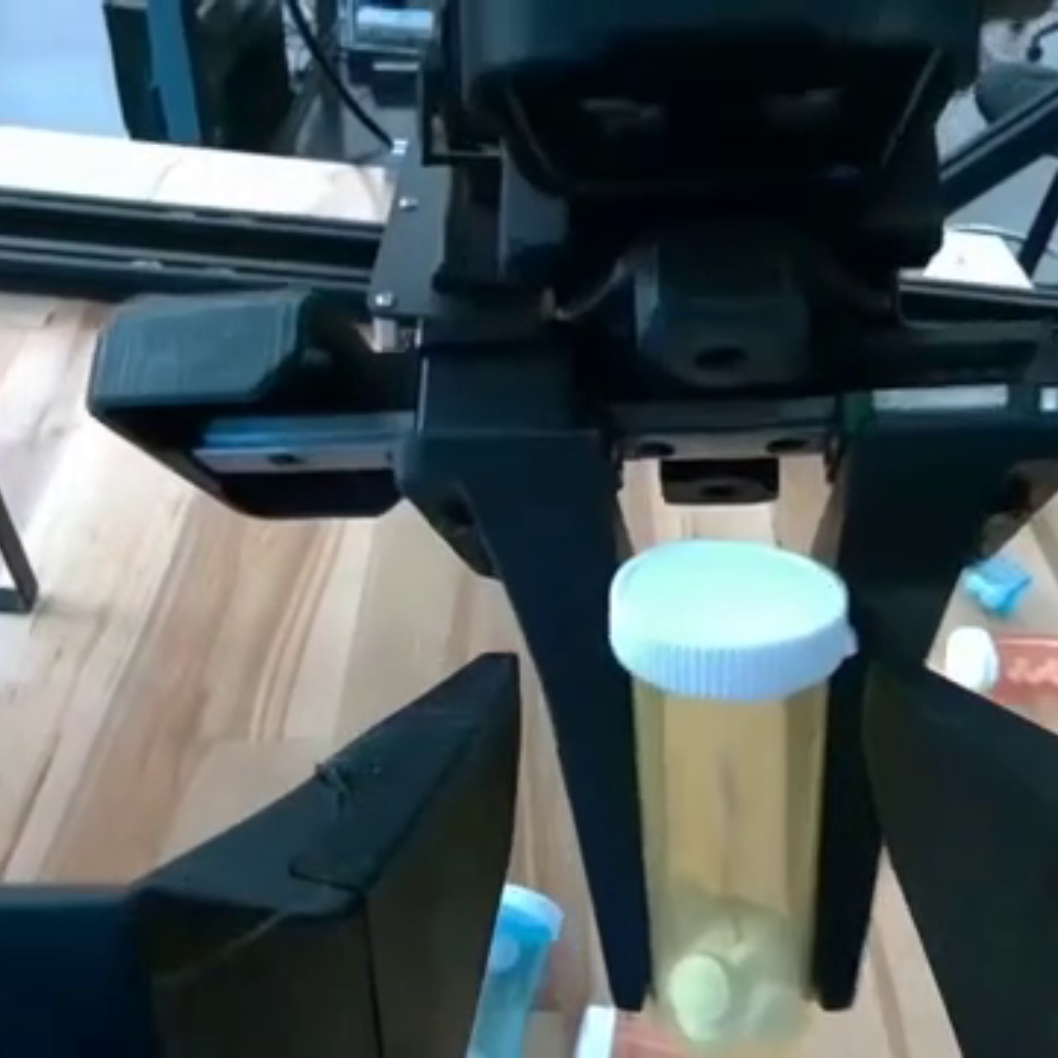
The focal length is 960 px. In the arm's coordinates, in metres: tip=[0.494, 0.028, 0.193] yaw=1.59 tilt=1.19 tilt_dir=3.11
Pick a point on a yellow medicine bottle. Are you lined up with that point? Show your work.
Yellow medicine bottle: pixel (724, 809)
Going straight down, the gripper lands at: (711, 702)
Error right in the picture: about 0.003 m
Error up in the picture: about -0.008 m
Picture right, in the arm's axes = (cos(yaw), sin(yaw)) = (cos(1.59), sin(1.59)) = (-0.019, 1.000)
Picture up, in the arm's axes = (-sin(yaw), cos(yaw)) = (-1.000, -0.019)
Move = error right * picture right + error up * picture up = 0.003 * (-0.019, 1.000) + (-0.008) * (-1.000, -0.019) = (0.008, 0.003) m
Target = tip + move = (0.494, 0.028) + (0.008, 0.003) = (0.502, 0.031) m
Distance to move = sqrt(0.008^2 + 0.003^2) = 0.009 m
Lined up (within 0.02 m)? 0.009 < 0.02, so yes
